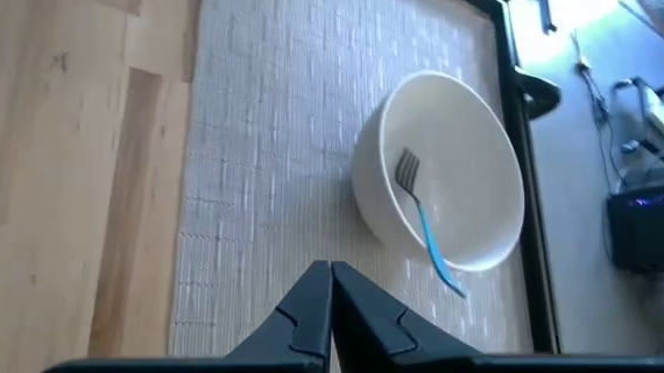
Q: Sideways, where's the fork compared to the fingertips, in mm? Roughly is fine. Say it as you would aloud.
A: right: eighty-six millimetres
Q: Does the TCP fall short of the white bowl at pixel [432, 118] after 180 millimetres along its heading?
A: yes
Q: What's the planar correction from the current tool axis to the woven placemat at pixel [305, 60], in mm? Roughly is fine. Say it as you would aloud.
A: left: four millimetres; up: sixty-three millimetres
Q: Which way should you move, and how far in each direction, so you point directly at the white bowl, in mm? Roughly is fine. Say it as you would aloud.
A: right: one hundred five millimetres; up: seventeen millimetres
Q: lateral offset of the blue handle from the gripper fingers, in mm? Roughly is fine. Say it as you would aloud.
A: right: seventy-eight millimetres
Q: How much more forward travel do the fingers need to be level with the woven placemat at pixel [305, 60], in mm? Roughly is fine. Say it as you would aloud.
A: two hundred fifty-two millimetres
